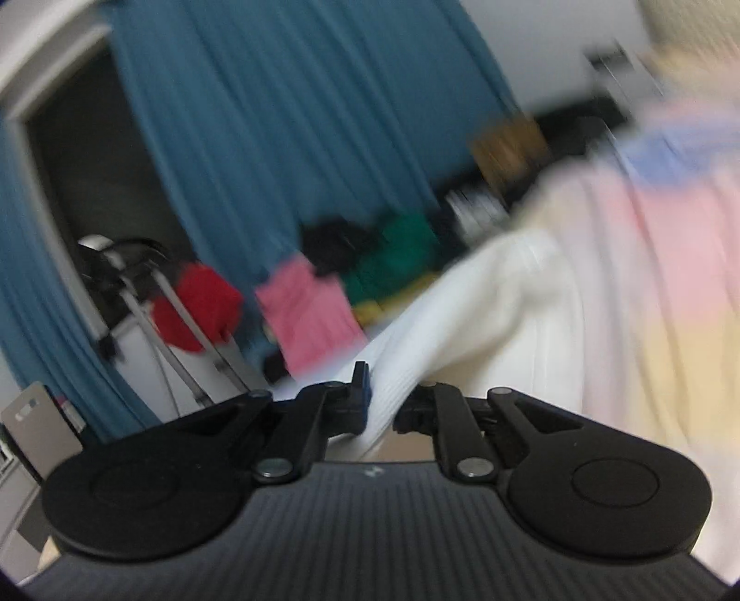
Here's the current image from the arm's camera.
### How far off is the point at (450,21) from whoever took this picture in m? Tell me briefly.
Somewhere near 1.29m.

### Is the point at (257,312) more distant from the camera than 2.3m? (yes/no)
No

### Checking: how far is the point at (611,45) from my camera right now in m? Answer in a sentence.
I'd say 0.75m.

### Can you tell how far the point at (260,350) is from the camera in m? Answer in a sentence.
I'd estimate 1.29m.

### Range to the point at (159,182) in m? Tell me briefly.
Roughly 1.33m.

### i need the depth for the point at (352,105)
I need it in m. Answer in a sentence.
The depth is 1.36m.

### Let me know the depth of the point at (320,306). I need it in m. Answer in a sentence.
Its depth is about 1.16m.

